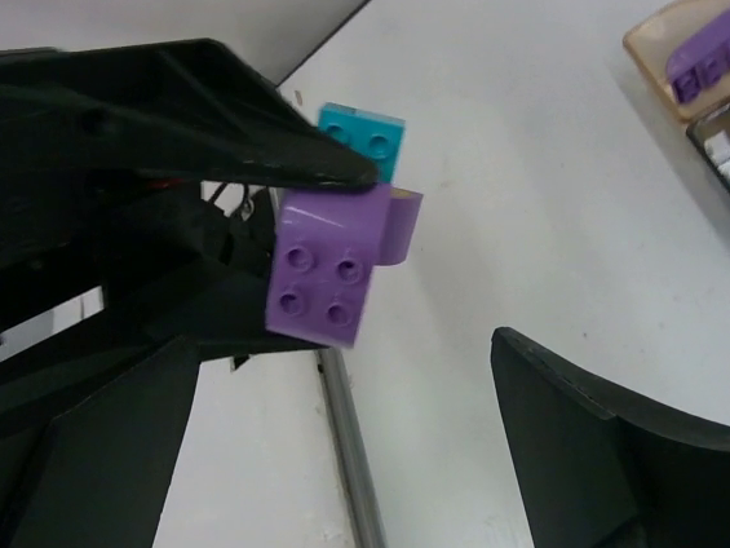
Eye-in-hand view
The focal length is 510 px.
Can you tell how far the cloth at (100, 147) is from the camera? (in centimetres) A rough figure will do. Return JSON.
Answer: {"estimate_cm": null}
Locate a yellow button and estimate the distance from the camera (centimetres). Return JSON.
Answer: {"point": null, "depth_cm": null}
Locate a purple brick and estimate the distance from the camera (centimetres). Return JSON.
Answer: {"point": [327, 272], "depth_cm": 16}
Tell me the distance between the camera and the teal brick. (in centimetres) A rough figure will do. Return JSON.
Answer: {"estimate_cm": 17}
